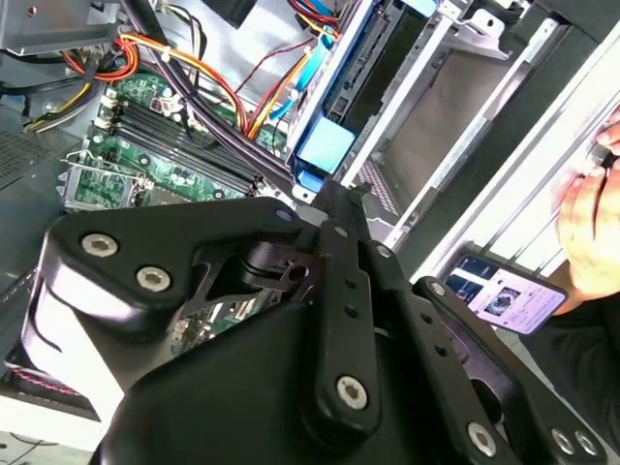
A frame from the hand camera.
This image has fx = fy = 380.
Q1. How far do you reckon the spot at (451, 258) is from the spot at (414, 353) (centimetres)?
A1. 38.6 cm

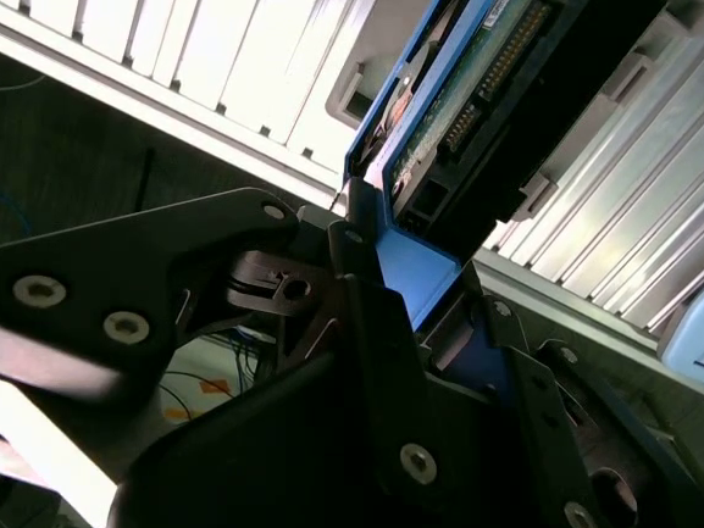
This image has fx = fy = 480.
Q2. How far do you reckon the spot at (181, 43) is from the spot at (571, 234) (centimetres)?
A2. 37.8 cm

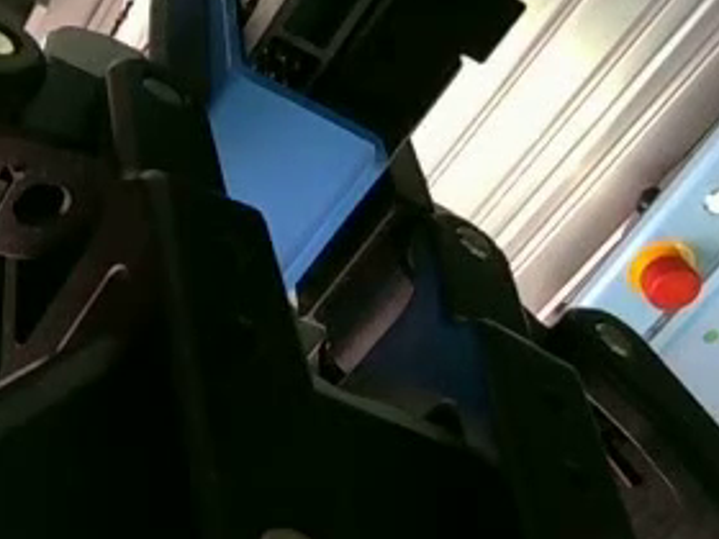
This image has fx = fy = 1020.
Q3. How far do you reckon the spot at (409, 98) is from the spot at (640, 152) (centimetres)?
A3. 48.6 cm

